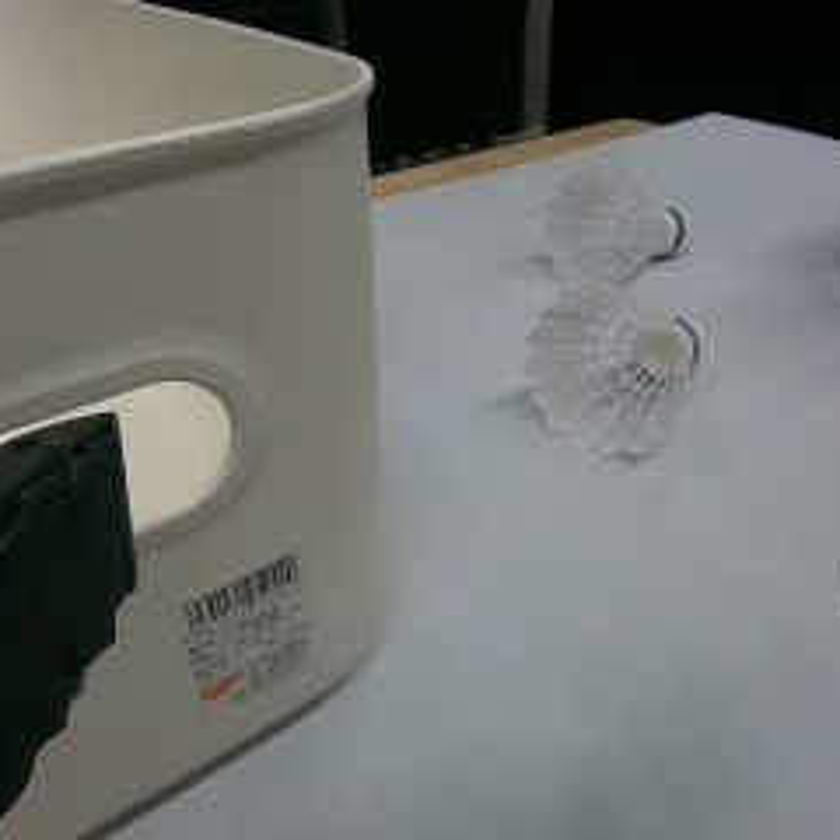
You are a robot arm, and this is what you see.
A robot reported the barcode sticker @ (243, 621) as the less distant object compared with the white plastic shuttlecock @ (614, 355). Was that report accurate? yes
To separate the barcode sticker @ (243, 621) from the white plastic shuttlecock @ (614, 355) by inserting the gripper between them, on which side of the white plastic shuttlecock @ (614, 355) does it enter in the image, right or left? left
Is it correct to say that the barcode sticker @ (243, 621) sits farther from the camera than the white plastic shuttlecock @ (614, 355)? no
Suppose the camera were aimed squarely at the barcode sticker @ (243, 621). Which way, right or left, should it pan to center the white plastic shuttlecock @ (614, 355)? right
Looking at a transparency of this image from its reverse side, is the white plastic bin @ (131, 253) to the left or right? right
